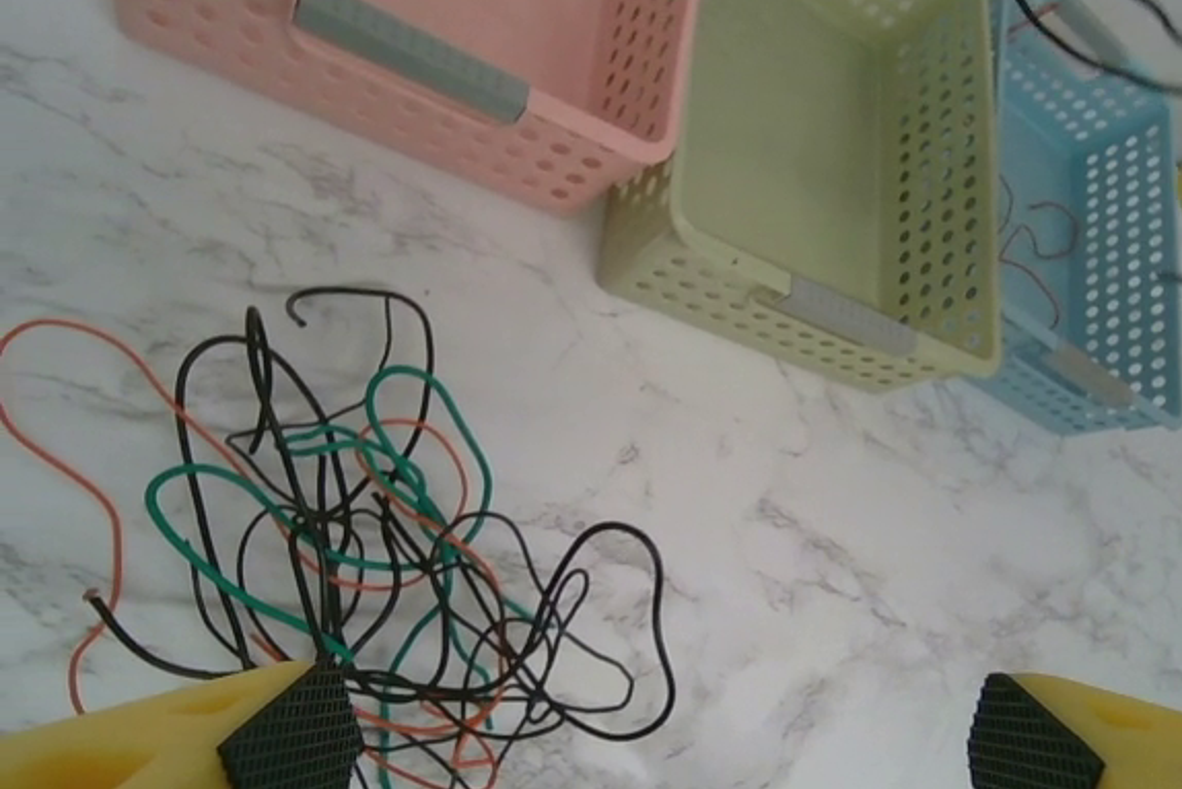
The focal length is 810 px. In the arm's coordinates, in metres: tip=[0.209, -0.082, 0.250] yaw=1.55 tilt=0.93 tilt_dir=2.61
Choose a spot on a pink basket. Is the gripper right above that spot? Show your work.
Pink basket: pixel (592, 42)
Going straight down, the gripper lands at: (299, 683)
Offset right in the picture ≈ 0.100 m
Offset up in the picture ≈ 0.325 m
Picture right, in the arm's axes = (cos(yaw), sin(yaw)) = (cos(1.55), sin(1.55)) = (0.021, 1.000)
Picture up, in the arm's axes = (-sin(yaw), cos(yaw)) = (-1.000, 0.021)
Move = offset right × picture right + offset up × picture up = 0.100 × (0.021, 1.000) + 0.325 × (-1.000, 0.021) = (-0.323, 0.107) m
Goal = tip + move = (0.209, -0.082) + (-0.323, 0.107) = (-0.114, 0.025) m
Distance to move = √((-0.323)² + 0.107²) = 0.340 m
Lined up (within 0.02 m)? 0.340 ≥ 0.02, so no
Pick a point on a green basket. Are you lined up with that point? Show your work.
Green basket: pixel (816, 227)
Going straight down, the gripper lands at: (299, 683)
Offset right in the picture ≈ 0.258 m
Offset up in the picture ≈ 0.270 m
Picture right, in the arm's axes = (cos(yaw), sin(yaw)) = (cos(1.55), sin(1.55)) = (0.021, 1.000)
Picture up, in the arm's axes = (-sin(yaw), cos(yaw)) = (-1.000, 0.021)
Move = offset right × picture right + offset up × picture up = 0.258 × (0.021, 1.000) + 0.270 × (-1.000, 0.021) = (-0.265, 0.264) m
Goal = tip + move = (0.209, -0.082) + (-0.265, 0.264) = (-0.056, 0.182) m
Distance to move = √((-0.265)² + 0.264²) = 0.374 m
Lined up (within 0.02 m)? 0.374 ≥ 0.02, so no
